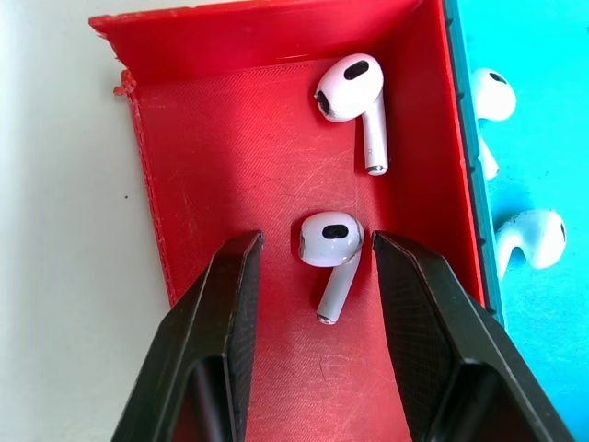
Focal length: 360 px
Operator: Work out how far the surface at (344, 75) is from the camera's viewpoint.
[1] 9.9 centimetres [2] 15.7 centimetres [3] 6.2 centimetres
Robot: 1
Operator: Which one is more distant from the lens: the surface at (229, 50) or the surface at (573, 169)?
[1] the surface at (573, 169) [2] the surface at (229, 50)
Robot: 1
Operator: I'd like to know the distance between the surface at (344, 75) and the surface at (573, 169).
[1] 4.6 centimetres [2] 2.4 centimetres [3] 1.2 centimetres [4] 9.0 centimetres
Robot: 4
